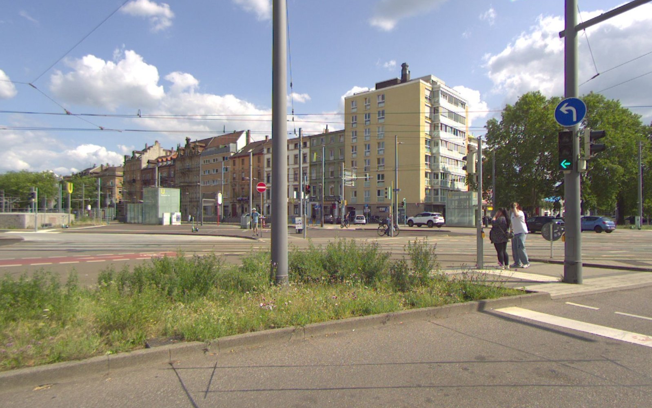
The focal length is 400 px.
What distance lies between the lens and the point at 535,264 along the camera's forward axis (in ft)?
37.4

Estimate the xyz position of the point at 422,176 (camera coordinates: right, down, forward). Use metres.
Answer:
(16.19, -4.37, 67.71)

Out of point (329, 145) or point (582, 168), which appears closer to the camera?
point (582, 168)

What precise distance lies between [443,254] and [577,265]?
4.08 m

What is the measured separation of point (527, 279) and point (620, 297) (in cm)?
177

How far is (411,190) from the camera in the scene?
2637 inches

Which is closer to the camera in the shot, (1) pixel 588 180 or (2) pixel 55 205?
(2) pixel 55 205

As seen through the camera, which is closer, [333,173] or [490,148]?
[490,148]

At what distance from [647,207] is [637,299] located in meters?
77.6

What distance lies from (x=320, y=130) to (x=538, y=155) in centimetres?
3850

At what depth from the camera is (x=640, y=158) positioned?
59.4m

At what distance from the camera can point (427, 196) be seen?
229 feet

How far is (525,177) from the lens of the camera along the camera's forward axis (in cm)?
6252

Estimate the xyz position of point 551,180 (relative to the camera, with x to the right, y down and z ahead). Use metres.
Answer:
(40.58, -4.06, 73.58)

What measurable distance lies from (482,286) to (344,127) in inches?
2805

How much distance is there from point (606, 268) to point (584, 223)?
1194 inches

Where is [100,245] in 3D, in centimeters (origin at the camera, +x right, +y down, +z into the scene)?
(-922, 164, 1621)

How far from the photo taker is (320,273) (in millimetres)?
7505

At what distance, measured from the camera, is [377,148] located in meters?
71.8

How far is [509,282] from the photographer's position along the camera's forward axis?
286 inches

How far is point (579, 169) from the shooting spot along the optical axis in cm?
6191

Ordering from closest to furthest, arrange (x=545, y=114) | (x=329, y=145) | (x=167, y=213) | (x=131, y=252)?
(x=545, y=114) → (x=131, y=252) → (x=167, y=213) → (x=329, y=145)

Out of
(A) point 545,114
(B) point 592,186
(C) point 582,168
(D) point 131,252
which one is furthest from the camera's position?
(B) point 592,186
